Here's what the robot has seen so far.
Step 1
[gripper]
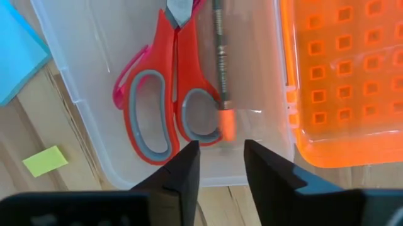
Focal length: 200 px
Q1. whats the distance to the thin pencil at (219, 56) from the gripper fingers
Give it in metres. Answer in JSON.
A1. {"estimate_m": 0.062}

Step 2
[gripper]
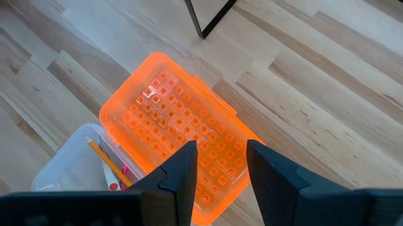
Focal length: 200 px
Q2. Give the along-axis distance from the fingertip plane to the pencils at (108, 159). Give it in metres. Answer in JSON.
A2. {"estimate_m": 0.154}

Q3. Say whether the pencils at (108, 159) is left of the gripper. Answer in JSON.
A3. {"estimate": true}

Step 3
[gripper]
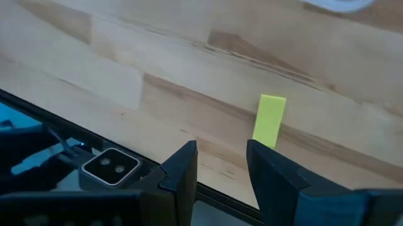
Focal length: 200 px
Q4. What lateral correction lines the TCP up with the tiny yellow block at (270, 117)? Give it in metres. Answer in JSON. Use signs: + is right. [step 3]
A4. {"right_m": 0.046}

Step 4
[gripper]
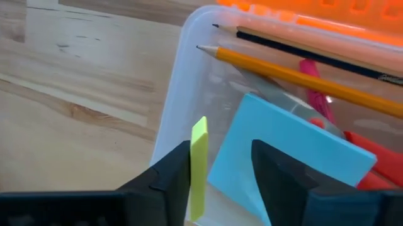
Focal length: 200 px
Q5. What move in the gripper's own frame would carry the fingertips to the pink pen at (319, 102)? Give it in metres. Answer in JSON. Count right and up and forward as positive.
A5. {"right_m": 0.060, "up_m": 0.018, "forward_m": 0.024}

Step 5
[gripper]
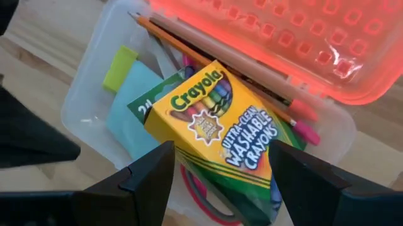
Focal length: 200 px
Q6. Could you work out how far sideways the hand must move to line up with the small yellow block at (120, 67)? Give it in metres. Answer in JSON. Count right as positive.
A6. {"right_m": -0.092}

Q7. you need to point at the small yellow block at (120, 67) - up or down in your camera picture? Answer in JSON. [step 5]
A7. {"estimate": "up"}

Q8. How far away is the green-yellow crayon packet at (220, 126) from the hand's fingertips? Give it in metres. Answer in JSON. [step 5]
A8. {"estimate_m": 0.021}

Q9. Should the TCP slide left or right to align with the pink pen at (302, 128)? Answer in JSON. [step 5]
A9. {"estimate": "right"}

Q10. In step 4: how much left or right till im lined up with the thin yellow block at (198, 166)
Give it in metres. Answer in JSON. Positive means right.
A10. {"right_m": -0.013}

